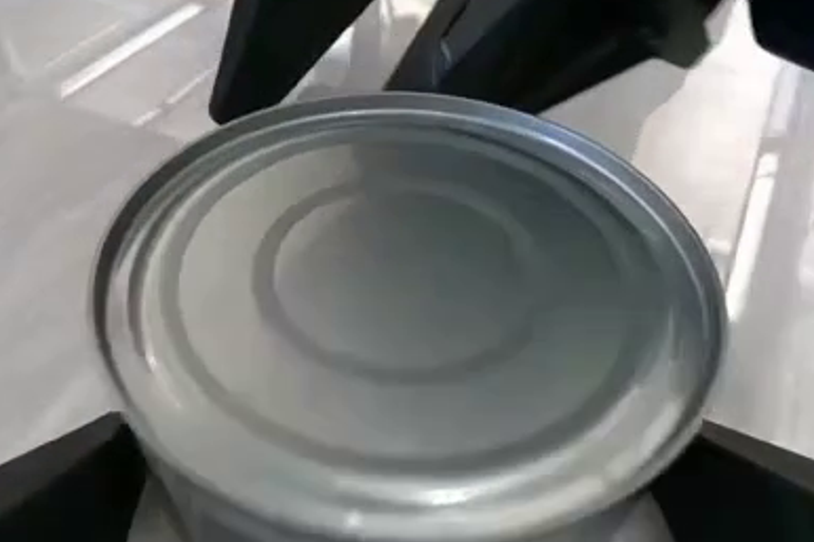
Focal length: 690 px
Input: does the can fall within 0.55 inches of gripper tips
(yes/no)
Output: No.
